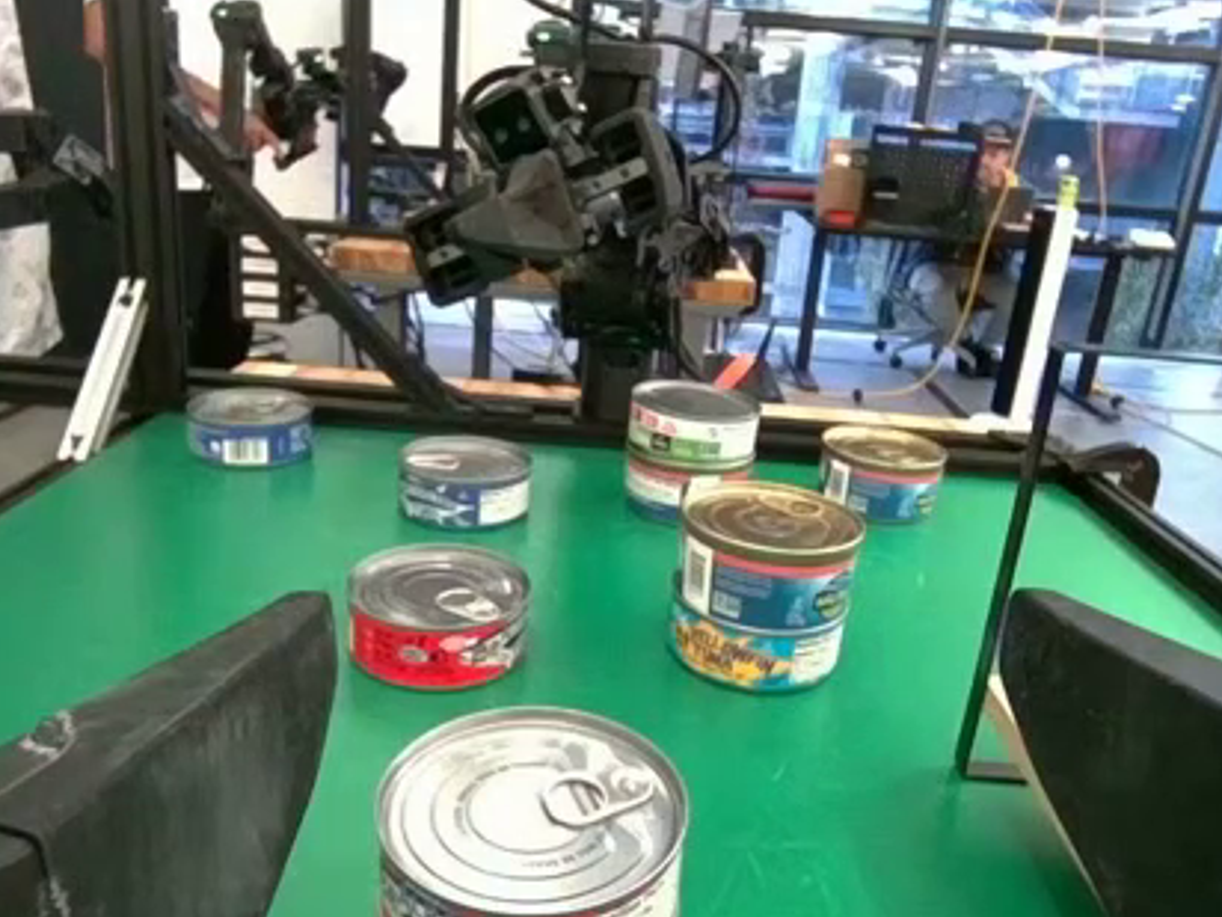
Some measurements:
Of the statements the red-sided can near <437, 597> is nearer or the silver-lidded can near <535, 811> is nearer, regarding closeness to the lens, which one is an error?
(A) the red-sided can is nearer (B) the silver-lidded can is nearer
A
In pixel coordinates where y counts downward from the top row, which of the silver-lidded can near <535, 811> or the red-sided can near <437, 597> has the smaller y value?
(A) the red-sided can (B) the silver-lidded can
A
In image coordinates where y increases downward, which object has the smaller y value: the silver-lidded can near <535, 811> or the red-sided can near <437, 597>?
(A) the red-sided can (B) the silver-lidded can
A
